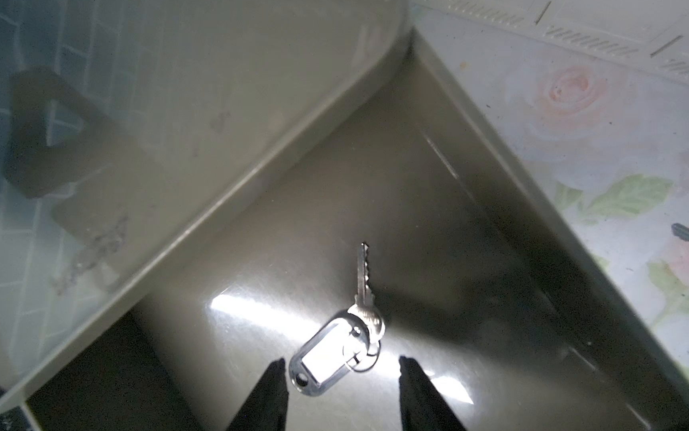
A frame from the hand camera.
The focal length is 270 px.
Seen from the camera, pixel (267, 398) lies at a depth of 74 mm.
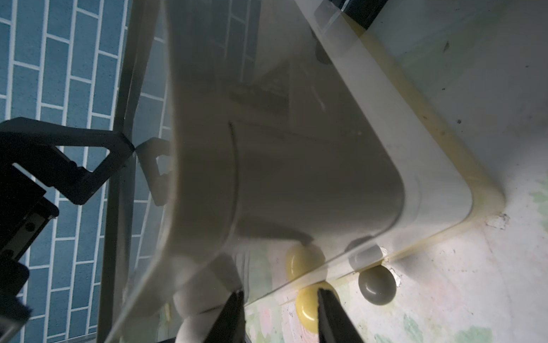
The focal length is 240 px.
Seen from the camera, pixel (21, 112) lies at a depth of 464 mm.
